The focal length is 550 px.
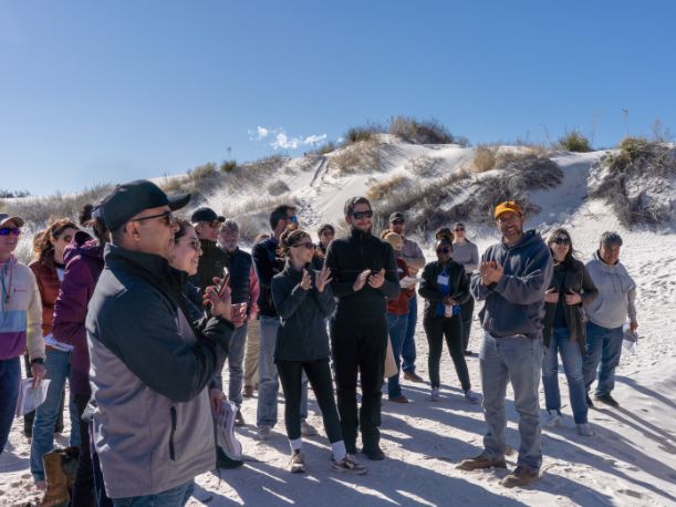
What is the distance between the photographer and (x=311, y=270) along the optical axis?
456cm

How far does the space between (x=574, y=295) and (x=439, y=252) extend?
5.19ft

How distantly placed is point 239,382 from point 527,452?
2.77 metres

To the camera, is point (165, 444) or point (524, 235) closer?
point (165, 444)

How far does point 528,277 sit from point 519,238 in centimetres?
39

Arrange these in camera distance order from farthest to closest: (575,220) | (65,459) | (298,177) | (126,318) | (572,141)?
(298,177), (572,141), (575,220), (65,459), (126,318)

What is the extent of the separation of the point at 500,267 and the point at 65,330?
3033 millimetres

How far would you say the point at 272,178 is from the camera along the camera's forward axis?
23.6 m

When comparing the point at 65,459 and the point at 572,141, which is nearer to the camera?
the point at 65,459

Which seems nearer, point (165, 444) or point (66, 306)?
point (165, 444)

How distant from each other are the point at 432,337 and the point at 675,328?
527 centimetres

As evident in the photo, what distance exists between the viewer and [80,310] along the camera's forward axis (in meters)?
3.52

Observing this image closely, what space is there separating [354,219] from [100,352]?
2.90m

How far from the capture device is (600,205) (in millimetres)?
14984

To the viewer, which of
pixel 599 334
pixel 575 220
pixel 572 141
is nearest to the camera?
pixel 599 334

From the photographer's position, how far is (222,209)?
830 inches

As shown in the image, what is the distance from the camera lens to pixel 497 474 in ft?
14.1

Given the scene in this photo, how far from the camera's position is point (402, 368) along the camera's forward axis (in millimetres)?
7484

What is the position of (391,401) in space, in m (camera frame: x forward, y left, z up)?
(6.25, -0.60, -1.67)

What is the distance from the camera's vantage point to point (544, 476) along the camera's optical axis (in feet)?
13.8

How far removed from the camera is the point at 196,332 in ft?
7.31

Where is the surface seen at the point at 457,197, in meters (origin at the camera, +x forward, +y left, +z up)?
(16.33, -3.54, 1.65)

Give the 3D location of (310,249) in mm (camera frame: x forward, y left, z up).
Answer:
(4539, 228, 32)
